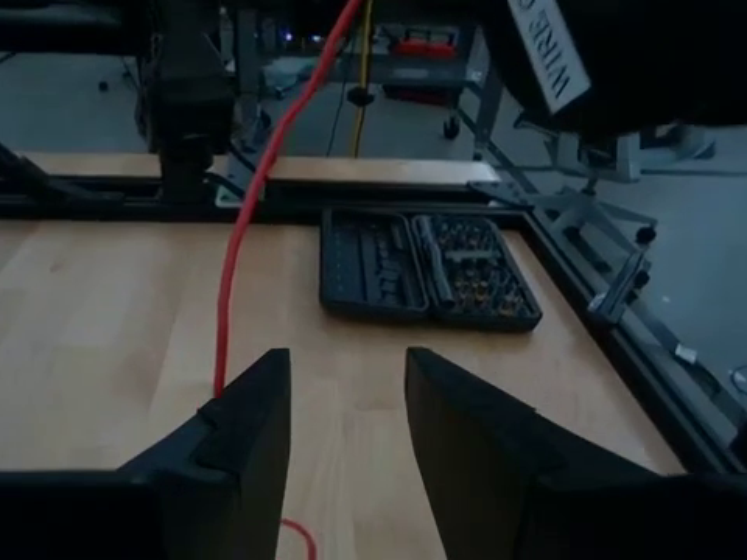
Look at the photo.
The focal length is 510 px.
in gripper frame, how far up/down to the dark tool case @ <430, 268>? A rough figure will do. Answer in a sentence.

It's 9 cm down in the gripper's frame.

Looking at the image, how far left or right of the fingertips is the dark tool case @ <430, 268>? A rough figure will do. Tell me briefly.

10 cm to the right or so.

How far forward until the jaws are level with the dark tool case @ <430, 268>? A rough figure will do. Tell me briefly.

33 cm ahead.

